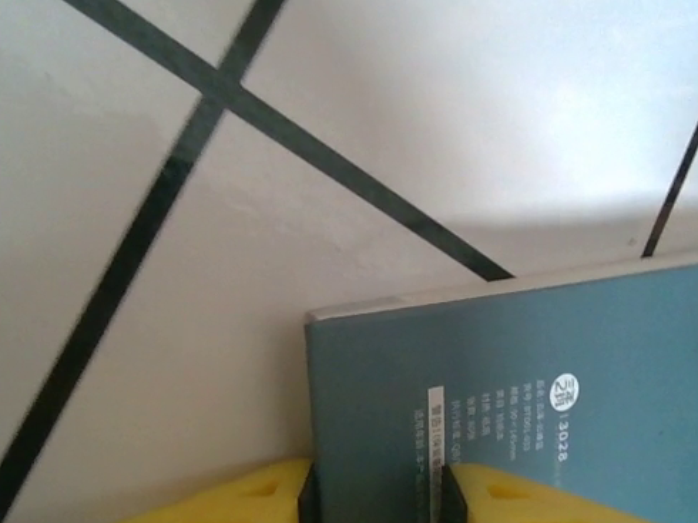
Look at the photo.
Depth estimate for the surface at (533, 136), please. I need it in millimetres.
That's 108 mm.
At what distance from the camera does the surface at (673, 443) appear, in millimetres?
Around 115 mm.
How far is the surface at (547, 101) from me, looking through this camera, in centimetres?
Its depth is about 10.9 cm.
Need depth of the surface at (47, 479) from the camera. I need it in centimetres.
About 7.5 cm from the camera.
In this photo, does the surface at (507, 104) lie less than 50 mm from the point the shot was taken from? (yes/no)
No
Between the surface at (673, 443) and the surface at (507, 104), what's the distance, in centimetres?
Roughly 7.9 cm.
